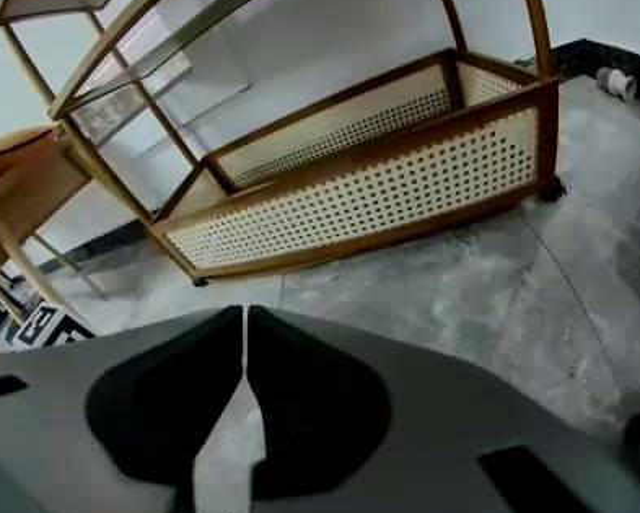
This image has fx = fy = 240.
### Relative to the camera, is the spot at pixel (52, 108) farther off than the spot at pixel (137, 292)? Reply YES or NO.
NO.

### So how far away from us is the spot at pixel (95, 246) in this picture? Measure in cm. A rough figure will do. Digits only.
92

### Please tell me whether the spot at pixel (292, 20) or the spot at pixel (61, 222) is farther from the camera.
spot at pixel (61, 222)

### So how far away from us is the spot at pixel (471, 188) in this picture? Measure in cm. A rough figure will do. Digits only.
31

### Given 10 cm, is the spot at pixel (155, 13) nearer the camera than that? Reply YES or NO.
NO.

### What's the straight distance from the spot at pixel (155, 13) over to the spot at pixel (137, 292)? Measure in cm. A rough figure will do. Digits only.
77

